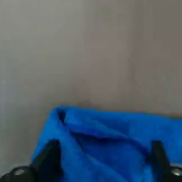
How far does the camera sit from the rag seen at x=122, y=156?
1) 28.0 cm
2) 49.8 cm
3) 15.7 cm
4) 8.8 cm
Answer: 3)
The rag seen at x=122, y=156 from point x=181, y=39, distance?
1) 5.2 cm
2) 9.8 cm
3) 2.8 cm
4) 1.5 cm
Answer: 2)
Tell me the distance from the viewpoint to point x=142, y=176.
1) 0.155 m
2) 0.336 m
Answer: 1)
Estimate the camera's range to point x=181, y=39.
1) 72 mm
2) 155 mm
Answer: 2)
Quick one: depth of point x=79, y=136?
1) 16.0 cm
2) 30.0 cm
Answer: 1)
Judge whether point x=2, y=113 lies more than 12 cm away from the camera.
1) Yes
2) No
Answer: 1)
